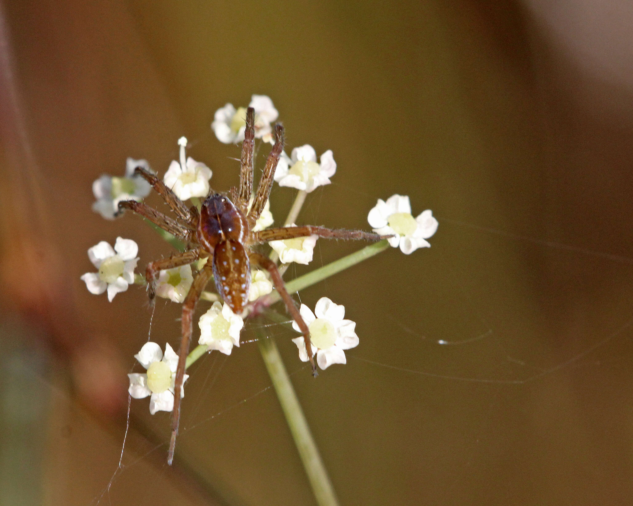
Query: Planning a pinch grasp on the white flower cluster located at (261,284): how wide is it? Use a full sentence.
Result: The span of the white flower cluster located at (261,284) from edge to edge is 2.2 centimetres.
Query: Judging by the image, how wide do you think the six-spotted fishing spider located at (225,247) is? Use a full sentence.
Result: To grasp the six-spotted fishing spider located at (225,247), the gripper must open about 1.7 centimetres.
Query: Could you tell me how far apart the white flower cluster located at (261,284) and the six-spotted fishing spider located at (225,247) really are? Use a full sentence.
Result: A string stretched from the white flower cluster located at (261,284) to the six-spotted fishing spider located at (225,247) would measure 0.3 centimetres.
